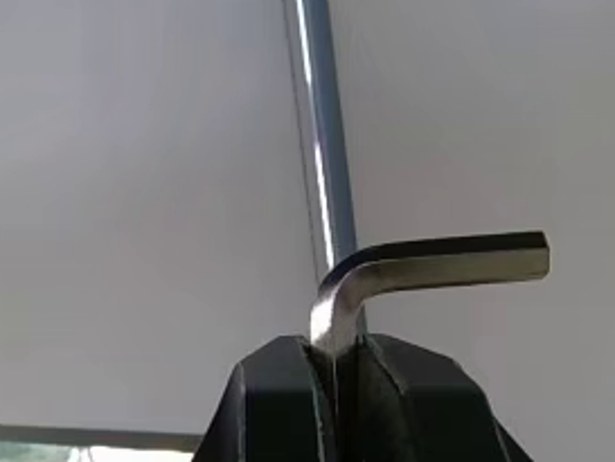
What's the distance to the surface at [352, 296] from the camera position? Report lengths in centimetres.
9.6 centimeters.
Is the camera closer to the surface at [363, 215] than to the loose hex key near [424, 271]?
No.
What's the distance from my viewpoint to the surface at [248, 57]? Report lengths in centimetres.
90.8 centimeters.
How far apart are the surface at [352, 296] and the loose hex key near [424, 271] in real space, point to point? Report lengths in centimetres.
1.0 centimeters.
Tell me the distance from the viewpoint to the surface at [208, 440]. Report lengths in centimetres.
7.3 centimeters.
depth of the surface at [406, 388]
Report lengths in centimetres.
7.8 centimeters.
